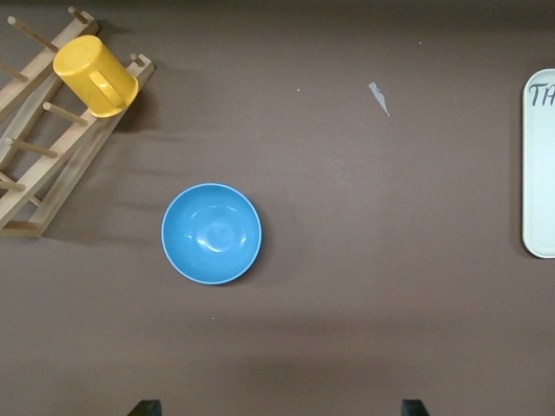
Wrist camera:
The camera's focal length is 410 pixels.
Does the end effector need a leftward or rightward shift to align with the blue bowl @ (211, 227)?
left
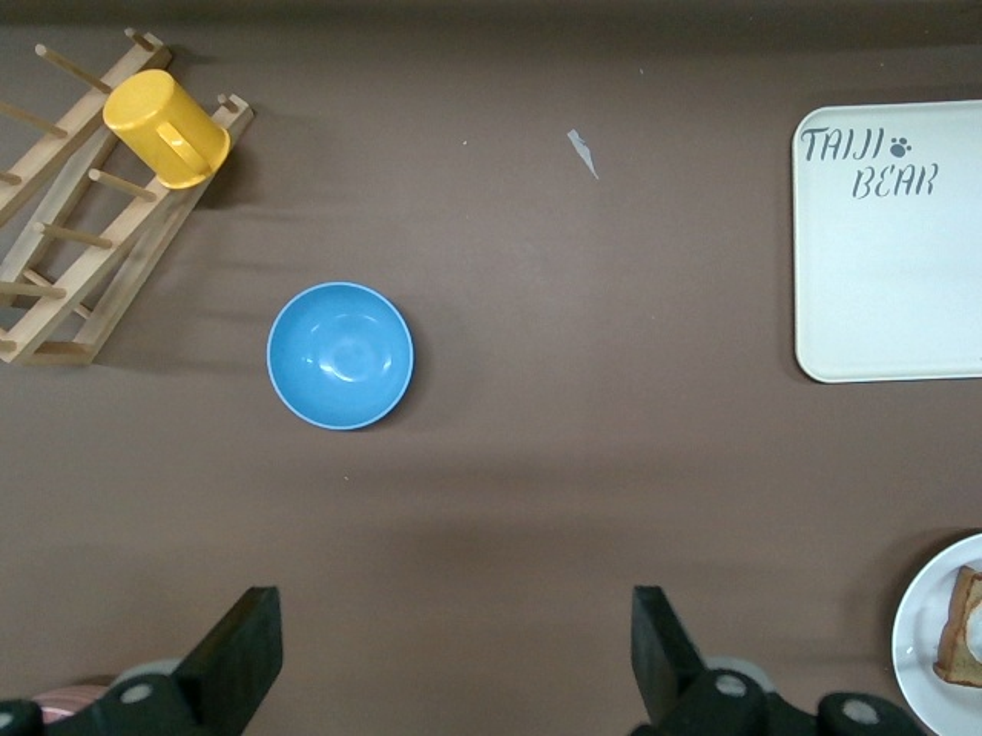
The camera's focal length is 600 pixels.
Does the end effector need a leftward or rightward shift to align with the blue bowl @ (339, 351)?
left
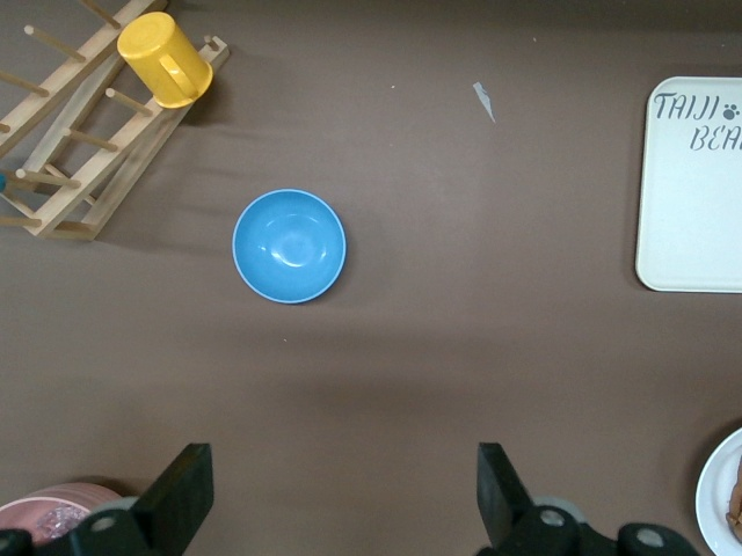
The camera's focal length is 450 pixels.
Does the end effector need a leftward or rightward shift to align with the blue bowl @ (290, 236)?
left
